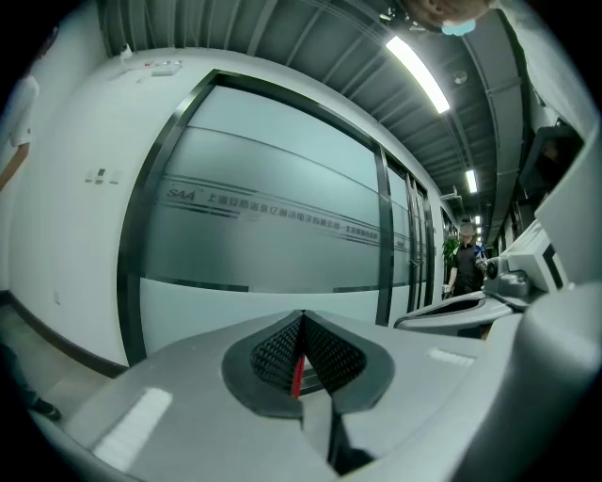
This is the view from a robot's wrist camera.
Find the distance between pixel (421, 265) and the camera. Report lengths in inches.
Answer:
Approximately 70.6 in
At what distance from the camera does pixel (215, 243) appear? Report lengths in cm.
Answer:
Approximately 73.4 cm
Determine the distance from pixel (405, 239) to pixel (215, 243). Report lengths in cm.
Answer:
Approximately 213.7 cm
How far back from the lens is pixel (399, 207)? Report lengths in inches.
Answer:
Approximately 66.6 in
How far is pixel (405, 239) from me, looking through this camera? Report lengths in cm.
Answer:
Approximately 168.2 cm
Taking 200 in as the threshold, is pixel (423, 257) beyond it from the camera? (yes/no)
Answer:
No
